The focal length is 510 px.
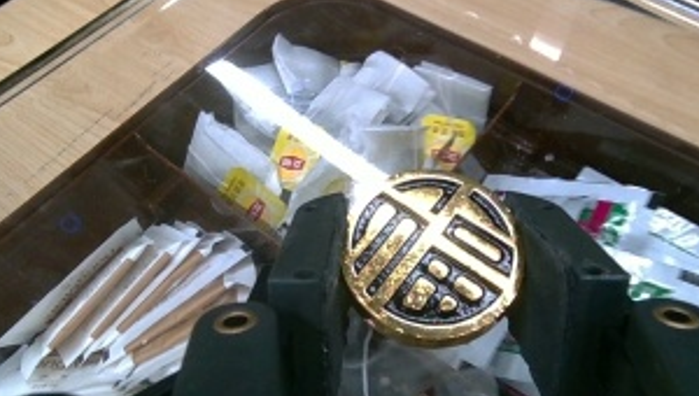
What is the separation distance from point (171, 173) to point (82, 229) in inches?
1.74

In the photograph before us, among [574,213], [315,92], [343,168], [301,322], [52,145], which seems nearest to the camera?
[301,322]

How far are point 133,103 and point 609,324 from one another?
309 millimetres

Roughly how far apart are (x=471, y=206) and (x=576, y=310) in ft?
0.091

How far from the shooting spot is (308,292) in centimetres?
7.1

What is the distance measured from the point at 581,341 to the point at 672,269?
0.442ft

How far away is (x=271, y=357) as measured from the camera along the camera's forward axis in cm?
6.1

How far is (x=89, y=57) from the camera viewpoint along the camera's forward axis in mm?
344

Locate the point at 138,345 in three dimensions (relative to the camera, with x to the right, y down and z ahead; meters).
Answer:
(-0.079, 0.056, 0.195)

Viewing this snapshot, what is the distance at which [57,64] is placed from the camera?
34.4 cm

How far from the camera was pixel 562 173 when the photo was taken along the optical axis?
237mm

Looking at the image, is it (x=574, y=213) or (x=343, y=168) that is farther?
(x=343, y=168)

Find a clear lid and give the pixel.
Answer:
(634,57)

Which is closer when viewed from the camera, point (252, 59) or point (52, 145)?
point (252, 59)

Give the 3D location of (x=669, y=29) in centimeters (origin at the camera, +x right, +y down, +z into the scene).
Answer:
(20.5, -10.8, 30.9)

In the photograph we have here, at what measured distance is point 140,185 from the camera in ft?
0.794

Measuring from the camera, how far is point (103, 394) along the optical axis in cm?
17.9

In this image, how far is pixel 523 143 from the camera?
0.247m
